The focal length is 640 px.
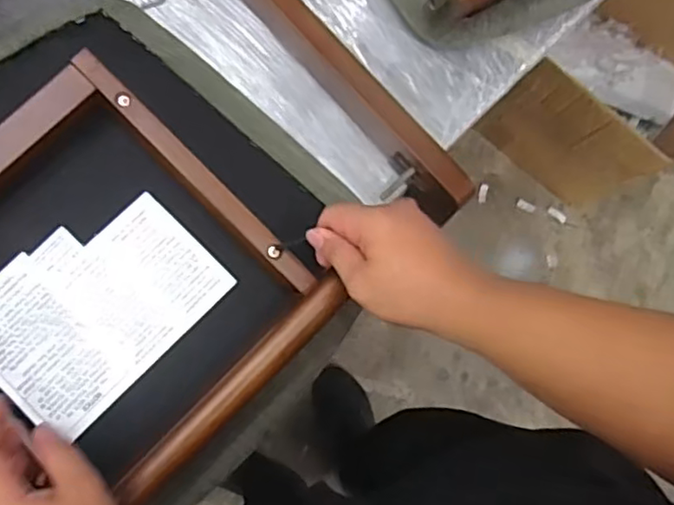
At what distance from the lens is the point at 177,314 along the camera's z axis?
57.3 centimetres

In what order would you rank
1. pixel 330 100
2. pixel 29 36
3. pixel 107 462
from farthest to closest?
pixel 330 100 > pixel 29 36 > pixel 107 462

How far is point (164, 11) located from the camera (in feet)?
2.190

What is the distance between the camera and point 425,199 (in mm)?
705

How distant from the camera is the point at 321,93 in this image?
709mm

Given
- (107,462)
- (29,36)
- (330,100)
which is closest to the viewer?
(107,462)

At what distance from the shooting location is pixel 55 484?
1.300 ft

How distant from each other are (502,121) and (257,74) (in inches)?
10.88

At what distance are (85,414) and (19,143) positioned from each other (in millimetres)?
247

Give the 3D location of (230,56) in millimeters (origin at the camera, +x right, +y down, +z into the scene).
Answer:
(-117, -213, 685)

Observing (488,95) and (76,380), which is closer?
(76,380)

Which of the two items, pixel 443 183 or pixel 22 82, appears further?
pixel 443 183

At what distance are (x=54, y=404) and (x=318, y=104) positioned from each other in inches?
16.17

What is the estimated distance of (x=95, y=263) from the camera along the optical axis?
1.858 feet

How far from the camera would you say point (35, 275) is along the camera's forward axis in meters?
0.550

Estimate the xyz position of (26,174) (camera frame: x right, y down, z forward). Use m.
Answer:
(-0.276, -0.070, 0.535)

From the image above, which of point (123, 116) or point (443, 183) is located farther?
point (443, 183)

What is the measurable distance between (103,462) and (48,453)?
126 mm

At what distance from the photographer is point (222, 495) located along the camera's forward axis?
4.506 feet

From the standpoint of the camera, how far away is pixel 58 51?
603mm

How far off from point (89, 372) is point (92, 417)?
4.0cm

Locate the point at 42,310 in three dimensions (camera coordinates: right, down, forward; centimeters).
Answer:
(-26.8, 5.3, 54.9)

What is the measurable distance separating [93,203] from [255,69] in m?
0.239
